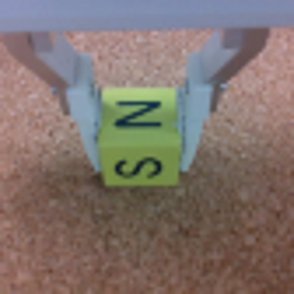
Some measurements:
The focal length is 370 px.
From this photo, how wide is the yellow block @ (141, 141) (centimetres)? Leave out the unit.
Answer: 3.6
